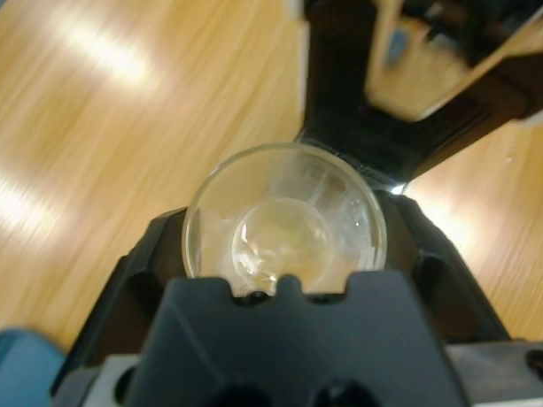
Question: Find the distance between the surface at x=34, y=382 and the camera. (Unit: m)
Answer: 0.191 m

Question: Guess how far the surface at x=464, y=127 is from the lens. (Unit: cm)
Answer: 11.1 cm

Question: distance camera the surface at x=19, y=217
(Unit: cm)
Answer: 21.8 cm

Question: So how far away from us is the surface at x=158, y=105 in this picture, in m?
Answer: 0.231 m

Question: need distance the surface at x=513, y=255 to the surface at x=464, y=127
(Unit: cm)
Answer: 15.0 cm

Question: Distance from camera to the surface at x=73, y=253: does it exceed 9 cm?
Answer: yes

